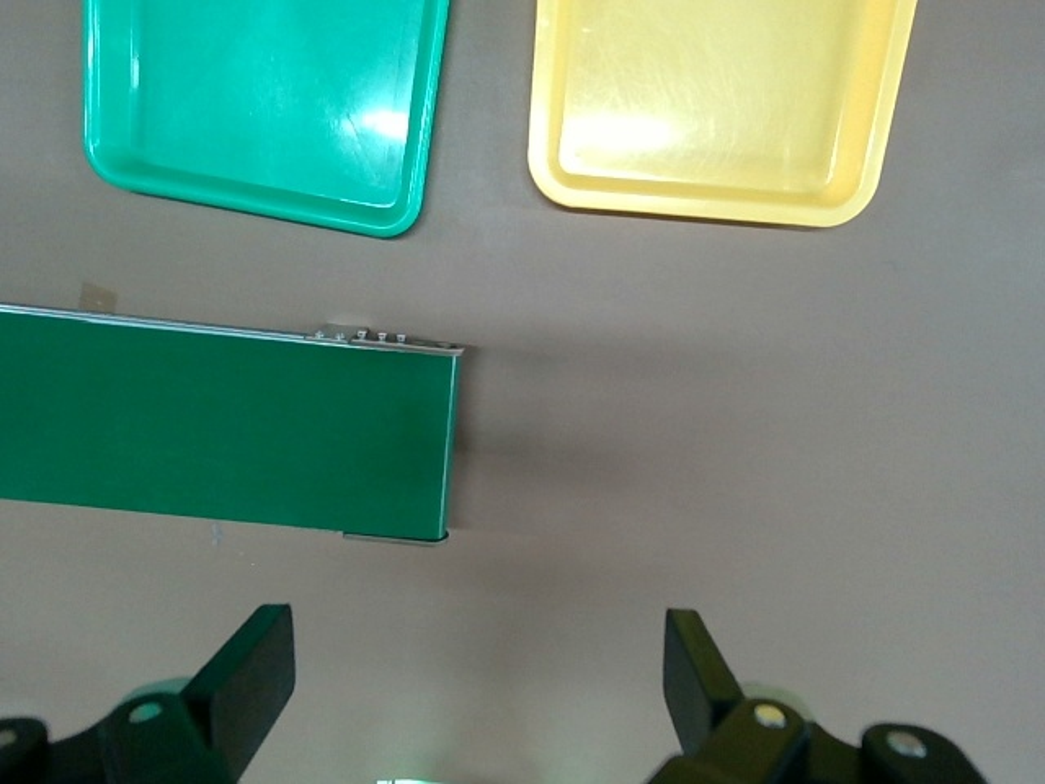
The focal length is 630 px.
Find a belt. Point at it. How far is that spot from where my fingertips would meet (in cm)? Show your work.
Where the fingertips would meet: at (485, 624), depth ≈ 16.4 cm
Belt: at (214, 425), depth ≈ 47.3 cm
Ahead = object depth - fingertip depth = 47.3 - 16.4 = 30.9 cm
Right of the fingertips ≈ -22.4 cm
Down from the fingertips ≈ -3.6 cm
Distance = √(ahead² + right² + down²) = √(30.9² + (-22.4)² + (-3.6)²) = 38.3 cm
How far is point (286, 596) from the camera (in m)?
0.591
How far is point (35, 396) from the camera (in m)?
0.466
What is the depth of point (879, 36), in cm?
45.8
